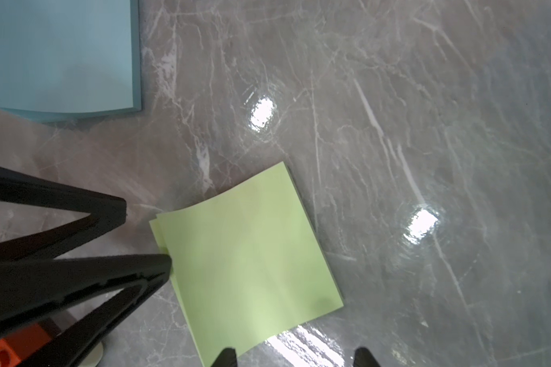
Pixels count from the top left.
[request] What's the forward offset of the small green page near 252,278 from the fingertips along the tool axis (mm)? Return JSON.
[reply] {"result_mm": 54}
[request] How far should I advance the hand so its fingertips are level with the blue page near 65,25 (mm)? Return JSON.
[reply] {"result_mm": 128}
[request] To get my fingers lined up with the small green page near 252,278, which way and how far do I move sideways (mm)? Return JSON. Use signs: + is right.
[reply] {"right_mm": -25}
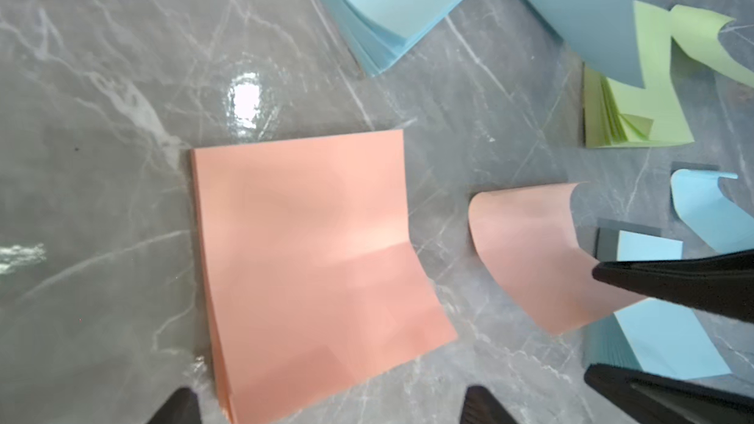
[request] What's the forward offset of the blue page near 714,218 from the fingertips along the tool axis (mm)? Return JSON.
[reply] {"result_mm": 181}
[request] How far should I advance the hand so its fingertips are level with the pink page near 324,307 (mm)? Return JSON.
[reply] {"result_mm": 40}
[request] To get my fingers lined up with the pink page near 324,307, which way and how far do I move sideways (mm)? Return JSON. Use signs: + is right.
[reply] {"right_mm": -3}
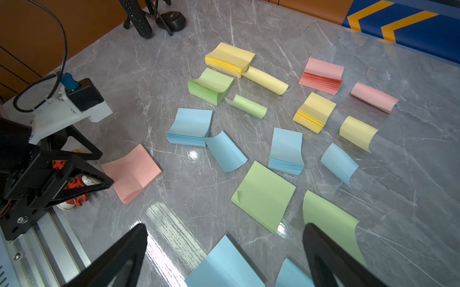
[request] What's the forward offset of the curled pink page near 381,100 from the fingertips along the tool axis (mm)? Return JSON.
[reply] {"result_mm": 252}
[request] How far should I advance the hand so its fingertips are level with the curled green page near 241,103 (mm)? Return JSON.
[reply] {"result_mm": 270}
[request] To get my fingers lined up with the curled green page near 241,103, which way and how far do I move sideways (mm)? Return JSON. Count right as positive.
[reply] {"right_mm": 32}
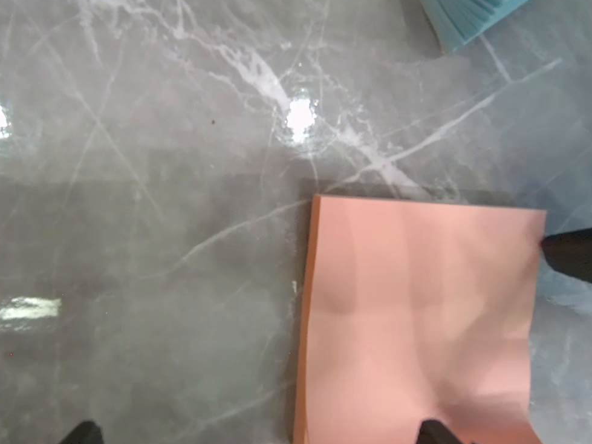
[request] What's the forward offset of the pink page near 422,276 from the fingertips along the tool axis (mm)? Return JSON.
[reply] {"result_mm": 40}
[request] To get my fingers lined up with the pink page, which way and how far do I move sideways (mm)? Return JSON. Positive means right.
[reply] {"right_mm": 49}
